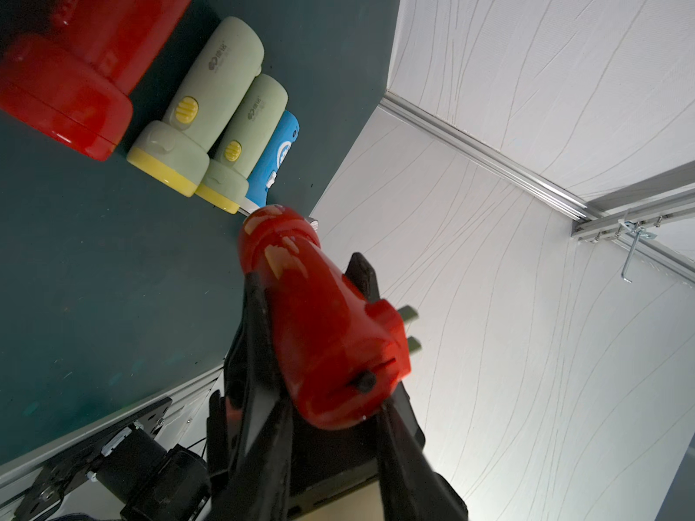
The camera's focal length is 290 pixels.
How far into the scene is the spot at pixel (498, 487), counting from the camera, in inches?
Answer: 25.8 in
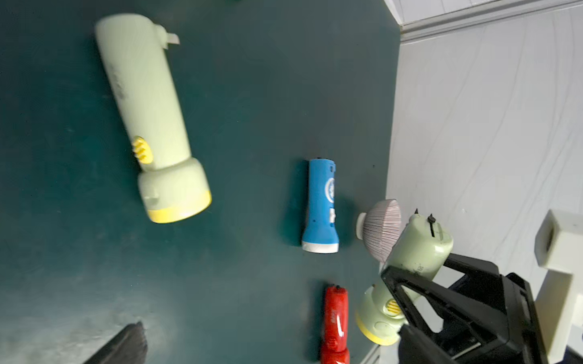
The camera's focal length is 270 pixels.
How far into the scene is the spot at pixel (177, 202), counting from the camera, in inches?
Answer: 6.9 in
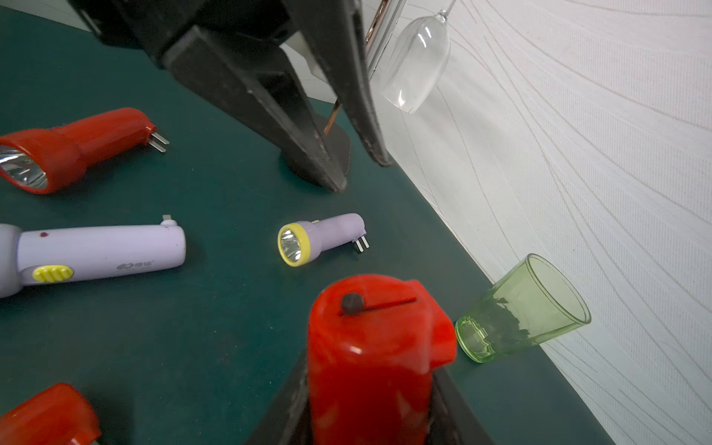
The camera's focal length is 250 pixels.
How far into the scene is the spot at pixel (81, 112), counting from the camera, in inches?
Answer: 11.4 in
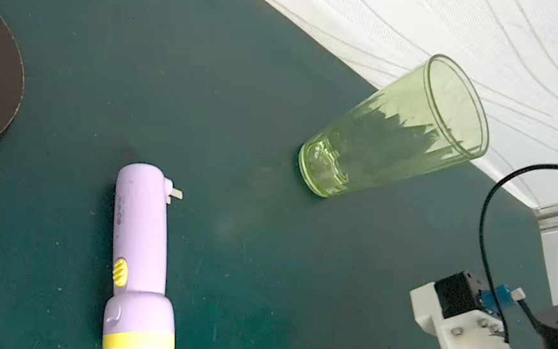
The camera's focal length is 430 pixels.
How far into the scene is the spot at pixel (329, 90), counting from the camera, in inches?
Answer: 21.4 in
